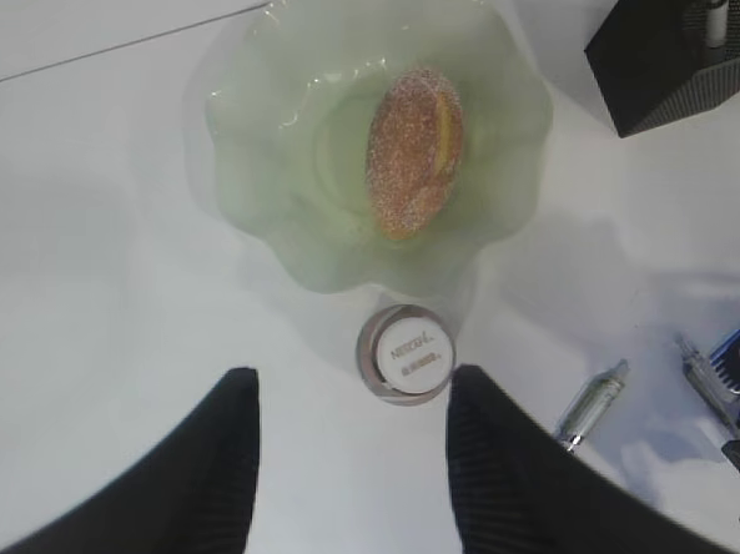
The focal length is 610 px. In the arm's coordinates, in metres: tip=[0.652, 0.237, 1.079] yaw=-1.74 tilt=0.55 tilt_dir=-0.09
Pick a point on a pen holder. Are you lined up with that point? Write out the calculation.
Pen holder: pixel (673, 53)
Going straight down, the gripper lands at: (364, 378)
Error right in the image: about 0.171 m
Error up in the image: about 0.179 m
Image right, in the arm's axes = (cos(yaw), sin(yaw)) = (cos(-1.74), sin(-1.74)) = (-0.168, -0.986)
Image up, in the arm's axes = (-sin(yaw), cos(yaw)) = (0.986, -0.168)
Move = error right * image right + error up * image up = 0.171 * (-0.168, -0.986) + 0.179 * (0.986, -0.168) = (0.148, -0.199) m
Goal = tip + move = (0.652, 0.237) + (0.148, -0.199) = (0.800, 0.038) m
Length of the move = sqrt(0.148^2 + (-0.199)^2) = 0.248 m
Lined up (within 0.02 m)? 0.248 >= 0.02, so no
